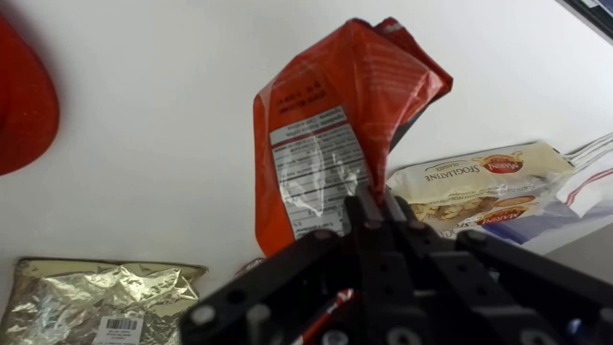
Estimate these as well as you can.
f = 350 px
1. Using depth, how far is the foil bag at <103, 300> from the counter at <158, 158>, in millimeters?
roughly 274 millimeters
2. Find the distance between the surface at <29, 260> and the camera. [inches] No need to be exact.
I'd estimate 19 inches.
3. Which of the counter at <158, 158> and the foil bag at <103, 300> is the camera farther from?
I'd go with the foil bag.
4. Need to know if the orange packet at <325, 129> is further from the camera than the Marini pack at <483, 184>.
no
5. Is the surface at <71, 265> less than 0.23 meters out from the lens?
no
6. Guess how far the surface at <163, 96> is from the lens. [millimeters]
326 millimeters or so.
